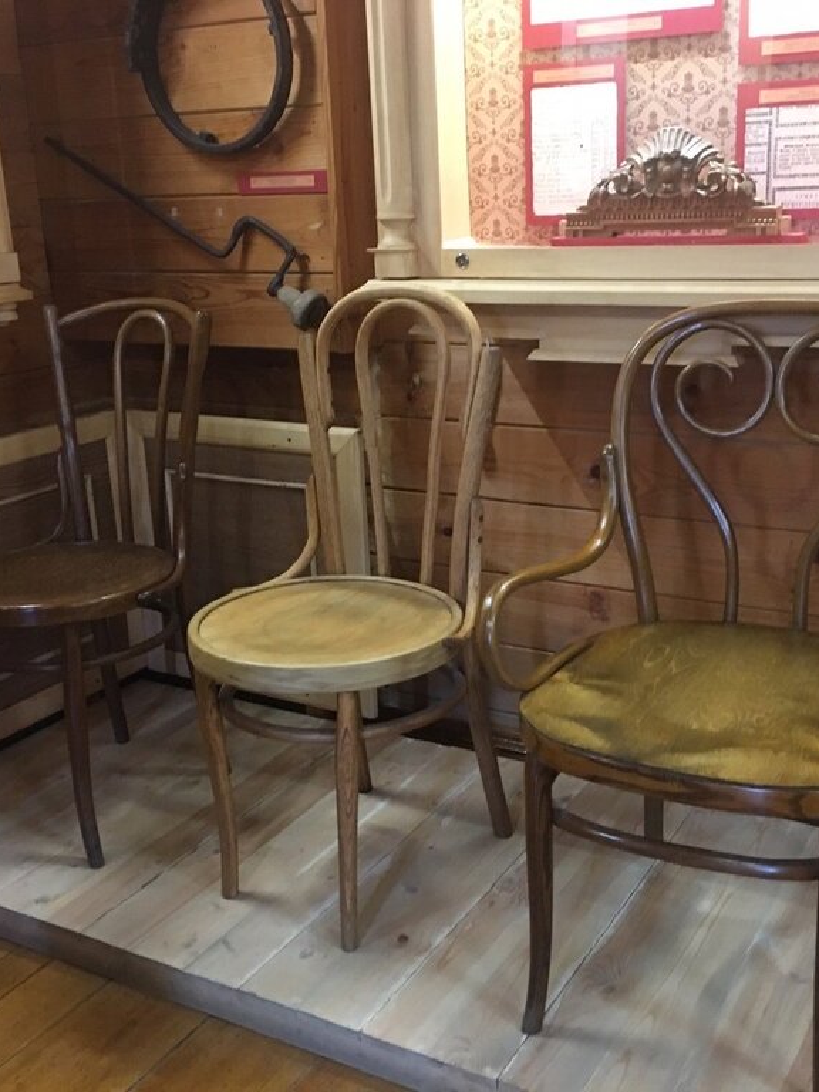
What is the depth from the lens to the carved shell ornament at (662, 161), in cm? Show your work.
Edge pixels: (590, 191), (756, 187)
Real size across the view ~ 25.1 cm
Size in the image = sqrt((756 - 590)**2 + (191 - 187)**2) = 166 px
Focal length ~ 1220 px
Distance = focal length * real size / size in the image = 1220 * 25.1 / 166 = 184.5 cm
